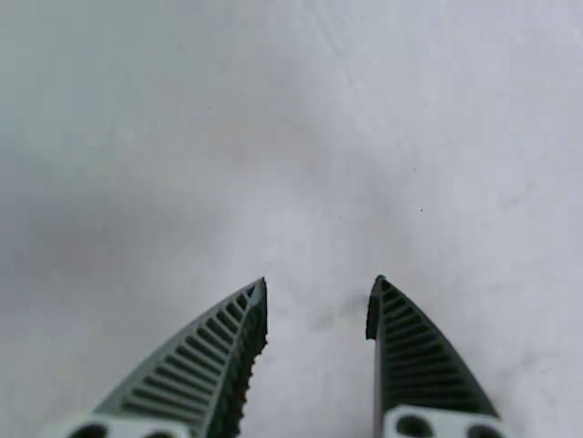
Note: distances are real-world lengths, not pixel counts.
Q1. What distance separates the spot at pixel 311,396 from the spot at pixel 397,391? Round it. Answer in a sentence.
A1. That's roughly 4 inches.

Q2. What's the range from the camera to the spot at pixel 166,201? Round it. Tell me briefly.
A2. Around 7 inches.

Q3. So how far away from us is the spot at pixel 397,391 in this picture? Round it. Answer in a sentence.
A3. The camera is 3 inches from the spot at pixel 397,391.

Q4. Give me the range from the camera to the spot at pixel 57,300. Round it. Tell me briefly.
A4. 7 inches, roughly.

Q5. How far into the scene is the spot at pixel 209,133, counting from the camera? Round it. Tell me briefly.
A5. 7 inches.

